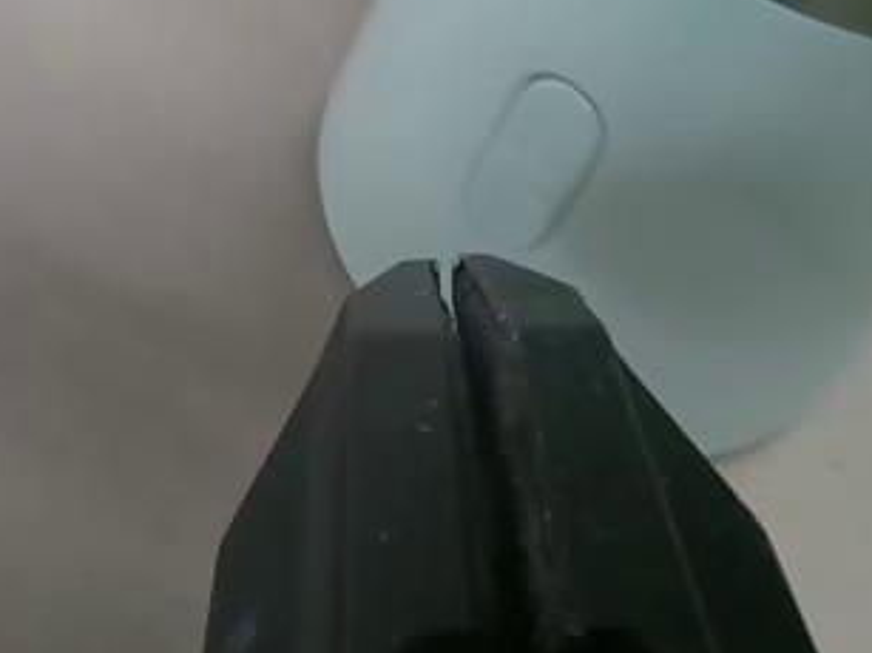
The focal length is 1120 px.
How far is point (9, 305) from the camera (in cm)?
13.4
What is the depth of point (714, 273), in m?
0.119
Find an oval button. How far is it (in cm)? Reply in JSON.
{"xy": [543, 157], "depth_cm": 11.9}
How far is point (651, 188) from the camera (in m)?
0.115
